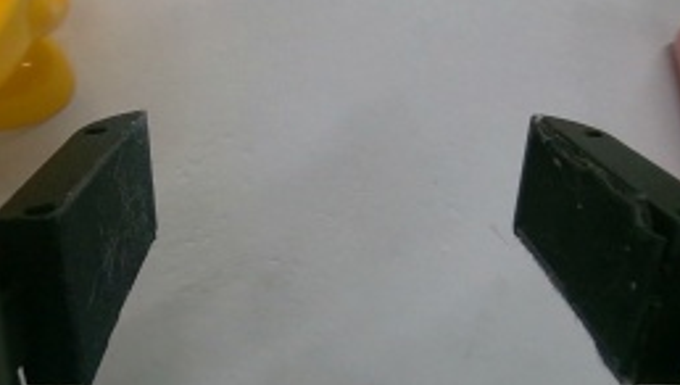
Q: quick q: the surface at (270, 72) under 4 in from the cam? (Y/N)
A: N
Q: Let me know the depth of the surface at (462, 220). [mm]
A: approx. 173 mm
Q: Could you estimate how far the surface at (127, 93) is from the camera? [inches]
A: approx. 6.5 in
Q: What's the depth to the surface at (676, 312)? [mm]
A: approx. 78 mm
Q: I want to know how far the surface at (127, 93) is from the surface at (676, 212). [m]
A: approx. 0.142 m
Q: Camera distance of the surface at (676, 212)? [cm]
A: approx. 7.7 cm
